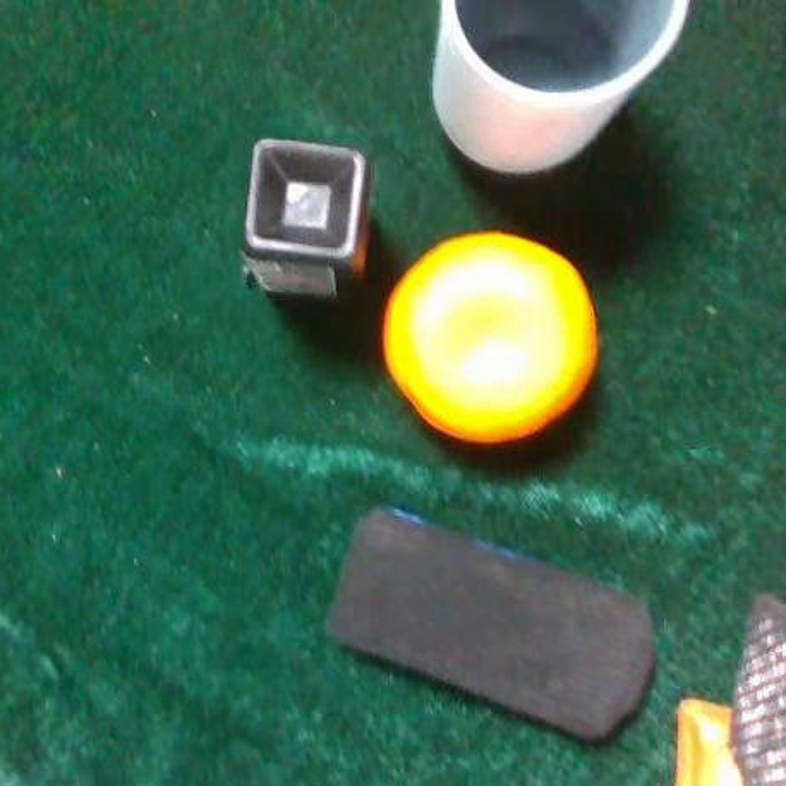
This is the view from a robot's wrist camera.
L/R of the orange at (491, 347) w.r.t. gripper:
right
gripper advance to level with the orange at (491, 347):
23.8 centimetres
